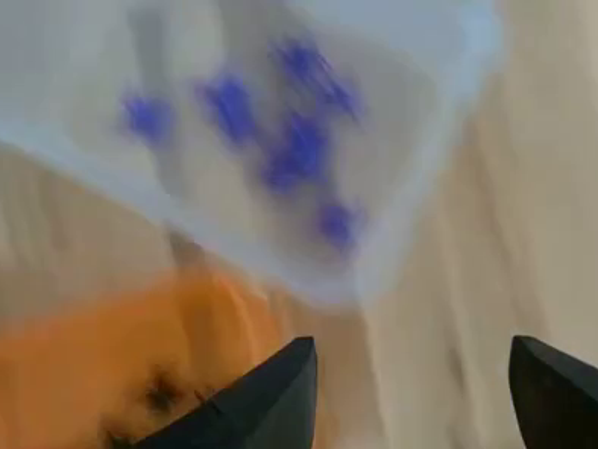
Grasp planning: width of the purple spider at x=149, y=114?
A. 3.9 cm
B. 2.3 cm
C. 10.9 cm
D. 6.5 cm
B.
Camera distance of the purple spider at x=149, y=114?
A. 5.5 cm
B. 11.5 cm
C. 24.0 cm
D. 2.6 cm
C.
